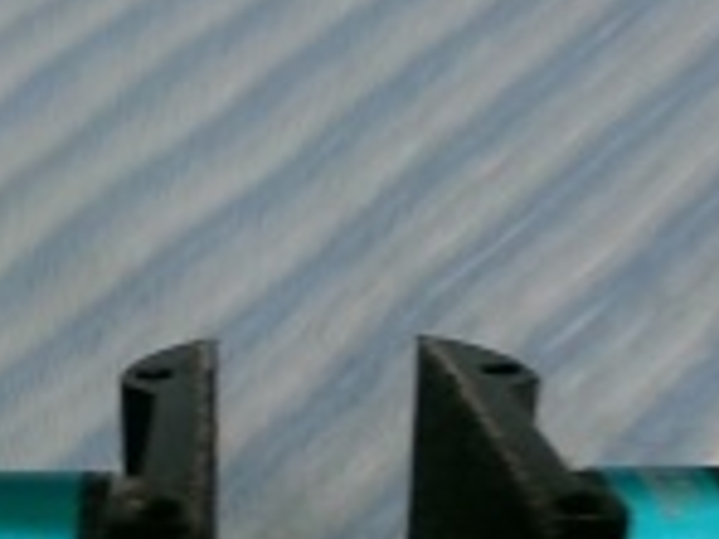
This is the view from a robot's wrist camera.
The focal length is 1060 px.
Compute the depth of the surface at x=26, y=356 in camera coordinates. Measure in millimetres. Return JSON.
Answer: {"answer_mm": 163}
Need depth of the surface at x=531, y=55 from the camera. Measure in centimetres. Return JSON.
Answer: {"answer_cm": 20.7}
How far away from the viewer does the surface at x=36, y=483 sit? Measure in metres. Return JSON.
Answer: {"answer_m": 0.080}
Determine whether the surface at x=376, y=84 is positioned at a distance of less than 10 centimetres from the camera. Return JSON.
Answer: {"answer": false}
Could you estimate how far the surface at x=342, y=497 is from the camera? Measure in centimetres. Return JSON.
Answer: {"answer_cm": 14.5}
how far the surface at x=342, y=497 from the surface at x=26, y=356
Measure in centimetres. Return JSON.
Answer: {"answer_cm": 5.6}
